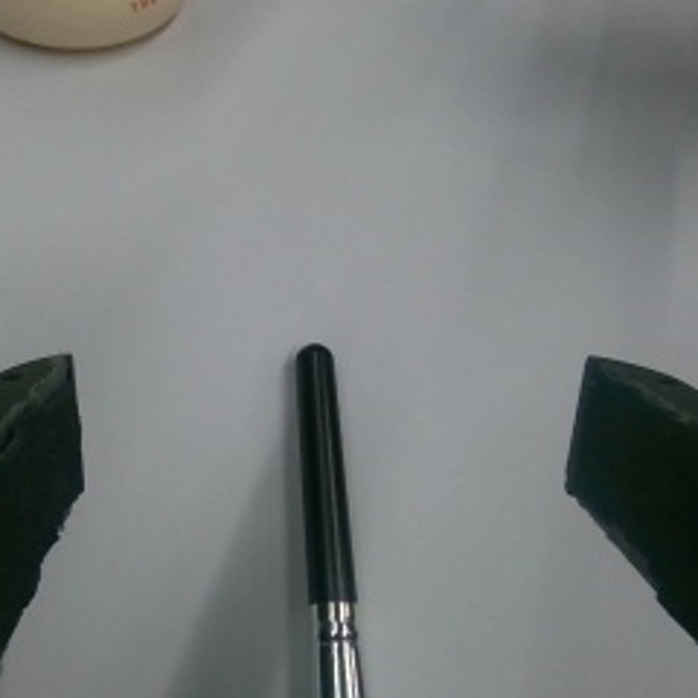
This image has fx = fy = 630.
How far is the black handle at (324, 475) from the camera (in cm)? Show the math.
True size ≈ 7.1 cm
Edges: (316, 344), (333, 599)
Size in pixels = √((333 − 316)² + (599 − 344)²) = 256 px
Depth = focal length × true size ÷ size in pixels = 630 × 7.1 ÷ 256 = 17.5 cm
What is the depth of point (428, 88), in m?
0.274
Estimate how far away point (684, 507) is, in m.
0.076
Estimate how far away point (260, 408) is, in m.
0.189
